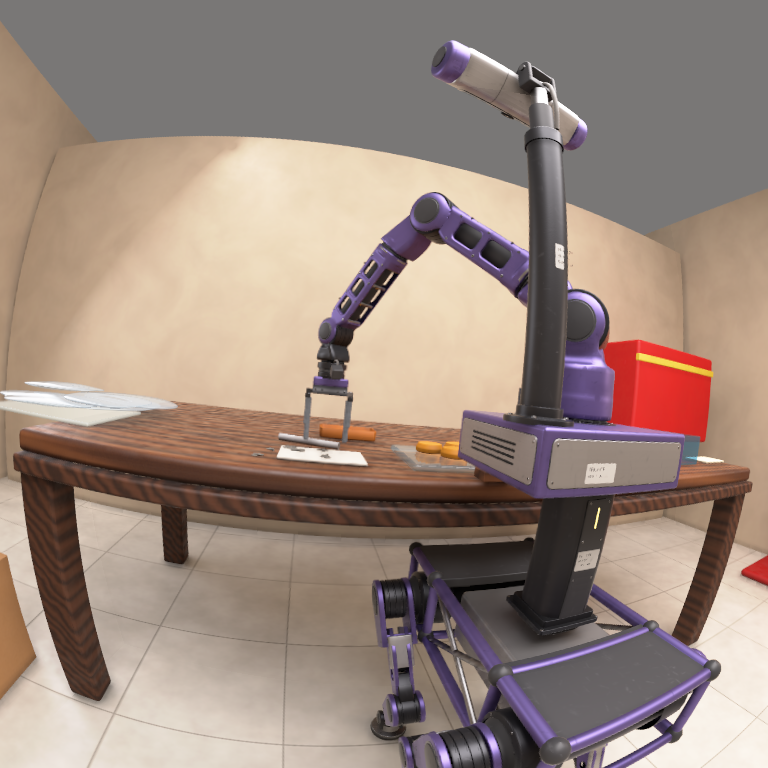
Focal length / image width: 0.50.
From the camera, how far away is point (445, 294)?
7.168ft

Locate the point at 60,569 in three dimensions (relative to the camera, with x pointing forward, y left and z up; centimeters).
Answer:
(55.3, 70.1, -40.2)

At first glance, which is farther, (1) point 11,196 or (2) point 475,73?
(1) point 11,196

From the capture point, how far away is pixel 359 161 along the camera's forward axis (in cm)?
207.5

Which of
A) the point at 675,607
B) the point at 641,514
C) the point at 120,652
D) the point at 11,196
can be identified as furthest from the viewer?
the point at 641,514

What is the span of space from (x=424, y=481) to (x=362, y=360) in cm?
145.4

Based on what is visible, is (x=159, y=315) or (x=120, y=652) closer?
(x=120, y=652)

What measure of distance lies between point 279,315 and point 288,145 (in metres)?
1.09

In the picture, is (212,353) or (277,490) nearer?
(277,490)

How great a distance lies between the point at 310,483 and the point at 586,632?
559mm

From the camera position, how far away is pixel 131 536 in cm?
156.4

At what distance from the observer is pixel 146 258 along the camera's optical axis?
1.86 meters

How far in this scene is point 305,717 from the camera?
73.9 cm

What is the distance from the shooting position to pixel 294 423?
4.295ft

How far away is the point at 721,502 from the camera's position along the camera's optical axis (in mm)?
968

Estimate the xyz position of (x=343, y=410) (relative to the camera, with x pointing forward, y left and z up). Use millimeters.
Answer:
(2089, 221, -145)

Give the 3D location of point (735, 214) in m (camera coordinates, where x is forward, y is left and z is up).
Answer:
(1.965, -2.855, 1.377)

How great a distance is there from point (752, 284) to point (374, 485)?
321.3 centimetres

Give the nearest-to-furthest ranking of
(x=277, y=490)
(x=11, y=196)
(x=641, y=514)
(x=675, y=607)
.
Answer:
(x=277, y=490)
(x=675, y=607)
(x=11, y=196)
(x=641, y=514)

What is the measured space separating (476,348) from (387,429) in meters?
1.02

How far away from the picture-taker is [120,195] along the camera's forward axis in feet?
5.91

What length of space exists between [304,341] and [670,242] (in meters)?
3.40

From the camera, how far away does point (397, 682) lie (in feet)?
1.96
